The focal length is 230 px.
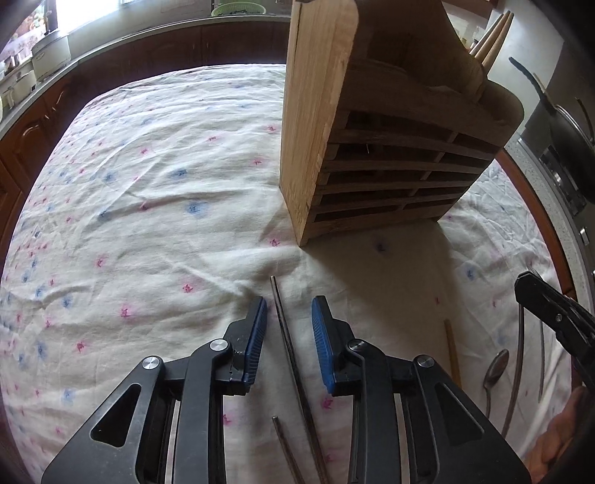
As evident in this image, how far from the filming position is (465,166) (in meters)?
0.11

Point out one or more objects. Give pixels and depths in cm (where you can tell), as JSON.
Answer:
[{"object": "slatted wooden utensil holder", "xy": [376, 149], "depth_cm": 8.7}, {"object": "black pan", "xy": [558, 123]}, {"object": "spoon", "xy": [495, 369]}, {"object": "dark metal chopstick", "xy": [286, 335], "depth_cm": 11.7}, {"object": "tablecloth", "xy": [149, 186], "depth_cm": 15.5}]

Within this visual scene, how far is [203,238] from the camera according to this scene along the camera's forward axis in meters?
0.14

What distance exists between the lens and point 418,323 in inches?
4.99

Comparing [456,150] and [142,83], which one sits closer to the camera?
[456,150]

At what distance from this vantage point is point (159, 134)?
18.8 cm

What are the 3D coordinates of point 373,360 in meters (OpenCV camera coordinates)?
(0.031, 0.041, 0.070)

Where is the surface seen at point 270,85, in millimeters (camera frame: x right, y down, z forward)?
(-22, -215, 258)

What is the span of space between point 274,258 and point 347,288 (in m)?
0.05

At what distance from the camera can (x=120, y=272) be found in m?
0.12

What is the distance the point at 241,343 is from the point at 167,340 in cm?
5.6

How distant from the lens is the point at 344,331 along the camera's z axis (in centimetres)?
9.1

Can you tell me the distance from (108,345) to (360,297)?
15.8 cm

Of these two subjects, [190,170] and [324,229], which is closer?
[324,229]

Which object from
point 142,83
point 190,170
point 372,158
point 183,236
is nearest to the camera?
point 372,158

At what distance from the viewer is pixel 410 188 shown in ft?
0.40

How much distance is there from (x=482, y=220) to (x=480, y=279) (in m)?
0.08

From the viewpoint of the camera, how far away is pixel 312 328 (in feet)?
0.39
